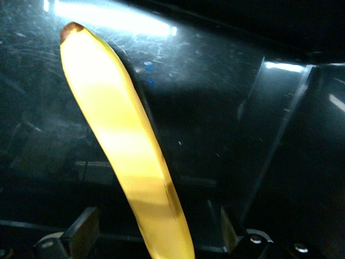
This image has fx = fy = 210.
Input: How far is the banana at column 126, row 145 from my fingertips? No need to be exact.
Output: The banana at column 126, row 145 is 59 mm away.
